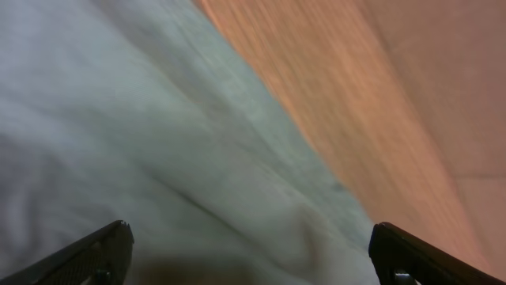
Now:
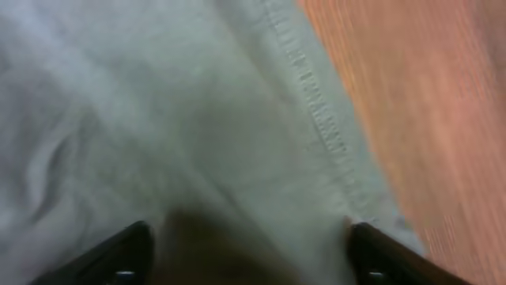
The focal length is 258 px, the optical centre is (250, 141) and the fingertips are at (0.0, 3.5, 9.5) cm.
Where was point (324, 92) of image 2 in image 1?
[252, 95]
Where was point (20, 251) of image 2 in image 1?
out of view
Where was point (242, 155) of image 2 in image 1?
[193, 163]
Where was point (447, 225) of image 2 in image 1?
[375, 180]
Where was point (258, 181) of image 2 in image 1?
[212, 181]
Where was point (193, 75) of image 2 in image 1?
[138, 112]
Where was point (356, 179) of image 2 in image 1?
[294, 161]
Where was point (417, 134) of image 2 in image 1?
[337, 113]
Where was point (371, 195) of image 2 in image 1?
[310, 171]
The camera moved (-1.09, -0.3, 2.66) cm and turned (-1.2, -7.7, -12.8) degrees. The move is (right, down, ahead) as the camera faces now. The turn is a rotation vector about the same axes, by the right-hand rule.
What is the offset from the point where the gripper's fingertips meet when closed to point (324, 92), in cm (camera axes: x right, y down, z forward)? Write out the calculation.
Match in image 1: (252, 95)
Lens distortion: small
Without the rotation = (252, 95) rotated by (1.2, 7.7, 12.8) degrees = (298, 94)
Disparity in x = 298 − 324 = -26 px
Pixels from centre = 298 − 250 = 48 px
Depth = (focal length × move right − pixels from centre × move ahead) / disparity = (258 × (-1.09) − 48 × 2.66) / (-26) = (-281.22 − 127.68) / (-26) = -408.9 / (-26) = 15.7 cm
Right of the camera = (x − centre x) × depth / focal length = (324 − 250) × 15.7 / 258 = 4.5 cm
Down from the camera = (y − centre y) × depth / focal length = (92 − 141) × 15.7 / 258 = -3.0 cm
From the fingertips = (right, down, depth) − fingertips = (4.5, -3.0, 15.7) − (0.0, 3.5, 9.5) = (4.5, -6.5, 6.2) cm
Would the fingertips close on that exact spot? no
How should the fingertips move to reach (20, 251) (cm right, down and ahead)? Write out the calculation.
Match in image 1: out of view, so can't triangulate
Depth ≈ 10.6 cm
Right of the camera ≈ -9.6 cm
Down from the camera ≈ 4.6 cm
From the fingertips = (right, down, depth) − fingertips = (-9.6, 4.6, 10.6) − (0.0, 3.5, 9.5) = (-9.6, 1.1, 1.1) cm
Would the fingertips close on that exact spot? no
